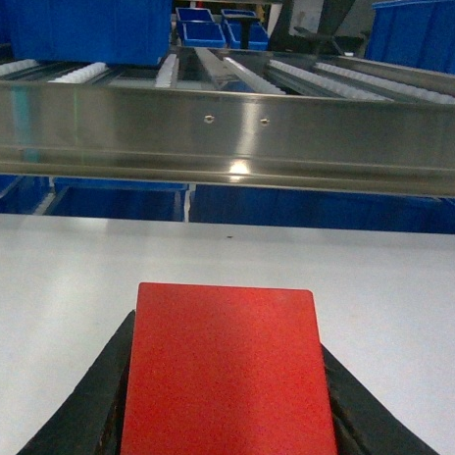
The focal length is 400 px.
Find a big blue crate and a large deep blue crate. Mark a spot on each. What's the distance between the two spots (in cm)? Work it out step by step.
Big blue crate: at (123, 28), depth ≈ 81.8 cm
Large deep blue crate: at (236, 205), depth ≈ 80.1 cm
Difference across the image ≈ 43.8 cm
Depth difference = 81.8 - 80.1 = 1.7 cm
Total distance = √(difference across the image² + depth difference²) = √(43.8² + 1.7²) = 43.8 cm
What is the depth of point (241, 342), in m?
0.073
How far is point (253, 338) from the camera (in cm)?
7.3
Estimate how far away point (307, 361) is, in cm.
7.3
